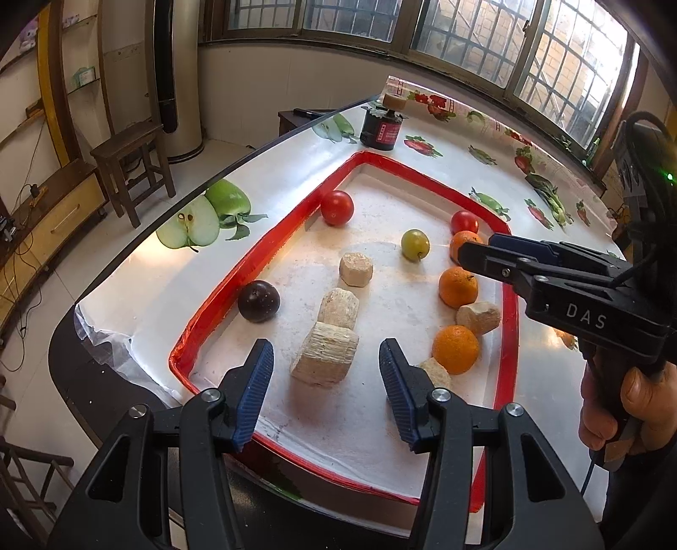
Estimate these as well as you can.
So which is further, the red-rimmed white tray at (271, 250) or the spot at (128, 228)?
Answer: The spot at (128, 228).
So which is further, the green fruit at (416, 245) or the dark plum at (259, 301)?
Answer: The green fruit.
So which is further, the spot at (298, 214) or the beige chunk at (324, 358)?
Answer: The spot at (298, 214).
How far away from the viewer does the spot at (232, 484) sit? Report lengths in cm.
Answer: That's 10 cm.
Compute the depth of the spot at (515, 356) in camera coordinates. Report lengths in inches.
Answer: Its depth is about 6 in.
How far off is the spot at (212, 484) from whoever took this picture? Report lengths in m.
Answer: That's 0.04 m.
